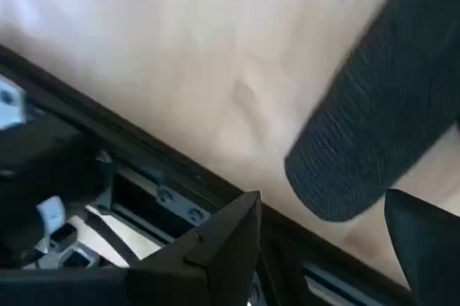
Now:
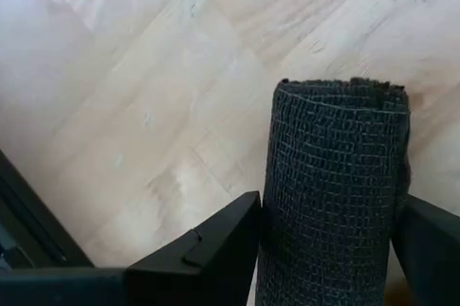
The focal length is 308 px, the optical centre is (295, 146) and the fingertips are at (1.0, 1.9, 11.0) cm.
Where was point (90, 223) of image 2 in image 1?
[204, 146]
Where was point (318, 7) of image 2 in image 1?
out of view
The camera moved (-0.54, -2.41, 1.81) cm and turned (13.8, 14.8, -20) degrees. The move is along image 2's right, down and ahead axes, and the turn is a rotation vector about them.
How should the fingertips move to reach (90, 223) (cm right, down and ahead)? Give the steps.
Match in image 1: (204, 146)
Lens distortion: small
Corrected for the turn = (204, 146) rotated by (-13.8, -14.8, 20) degrees = (100, 174)
Shift in y = 174 − 223 = -49 px
Pixels from centre = 174 − 146 = 28 px
Depth = (focal length × move down − pixels from centre × move ahead) / shift = (308 × (-2.41) − 28 × 1.81) / (-49) = (-742.28 − 50.68) / (-49) = -792.96 / (-49) = 16.2 cm
Right of the camera = (x − centre x) × depth / focal length = (90 − 295) × 16.2 / 308 = -10.8 cm
Down from the camera = (y − centre y) × depth / focal length = (223 − 146) × 16.2 / 308 = 4.0 cm
From the fingertips = (right, down, depth) − fingertips = (-10.8, 4.0, 16.2) − (1.0, 1.9, 11.0) = (-11.8, 2.1, 5.2) cm
If I closed now, would that point be between the fingertips? no
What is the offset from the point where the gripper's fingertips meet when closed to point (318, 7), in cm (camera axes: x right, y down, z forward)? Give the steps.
Match in image 1: out of view, so can't triangulate
Depth by eye ≈ 11.0 cm
Right of the camera = (x − centre x) × depth / focal length = (318 − 295) × 11.0 / 308 = 0.8 cm
Down from the camera = (y − centre y) × depth / focal length = (7 − 146) × 11.0 / 308 = -5.0 cm
From the fingertips = (right, down, depth) − fingertips = (0.8, -5.0, 11.0) − (1.0, 1.9, 11.0) = (-0.2, -6.9, 0.0) cm
If I closed now, would that point be between the fingertips? no
